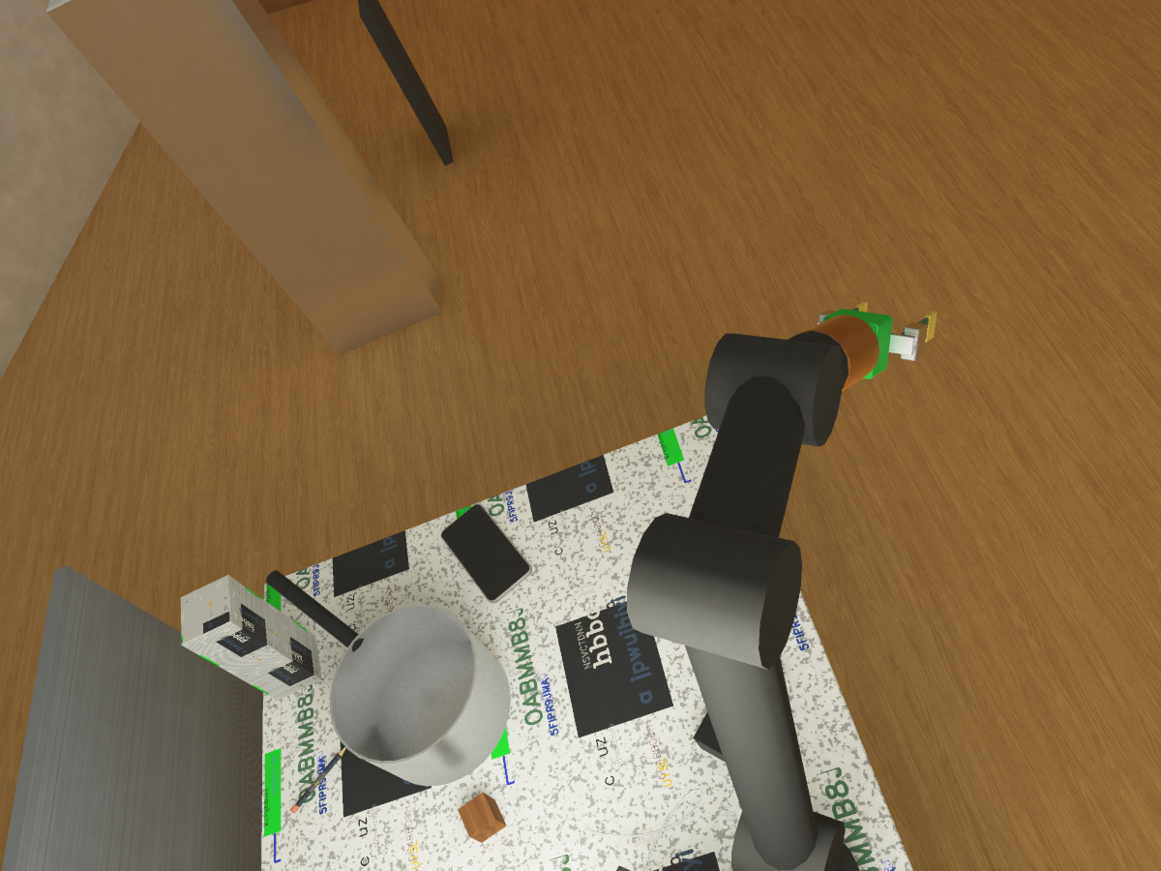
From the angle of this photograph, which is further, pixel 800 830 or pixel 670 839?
pixel 670 839

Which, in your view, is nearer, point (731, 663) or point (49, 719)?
point (731, 663)

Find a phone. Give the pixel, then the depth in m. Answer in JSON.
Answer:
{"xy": [486, 554], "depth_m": 1.342}

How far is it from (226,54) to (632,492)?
135.7 cm

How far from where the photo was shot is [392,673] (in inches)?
50.33

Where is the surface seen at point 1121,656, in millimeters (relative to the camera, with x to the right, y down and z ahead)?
(913, 373, 1576)

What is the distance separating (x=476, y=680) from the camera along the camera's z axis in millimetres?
1117

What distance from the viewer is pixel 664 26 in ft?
10.03

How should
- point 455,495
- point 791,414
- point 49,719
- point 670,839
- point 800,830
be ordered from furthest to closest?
1. point 455,495
2. point 49,719
3. point 670,839
4. point 800,830
5. point 791,414

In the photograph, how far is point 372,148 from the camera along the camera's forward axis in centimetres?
323.0

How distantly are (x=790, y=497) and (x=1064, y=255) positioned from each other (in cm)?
82.7

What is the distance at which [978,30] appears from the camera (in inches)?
100.35

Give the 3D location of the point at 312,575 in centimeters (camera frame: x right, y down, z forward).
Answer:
(-41.2, 21.5, 143.7)

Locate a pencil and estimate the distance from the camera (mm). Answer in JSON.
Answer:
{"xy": [316, 781], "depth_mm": 1230}

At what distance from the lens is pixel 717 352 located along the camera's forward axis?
0.68m

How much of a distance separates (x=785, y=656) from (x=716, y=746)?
0.15 meters

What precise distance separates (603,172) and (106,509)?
171.7cm

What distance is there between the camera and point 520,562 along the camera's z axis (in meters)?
1.31

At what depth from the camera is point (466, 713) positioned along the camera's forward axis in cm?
110.2
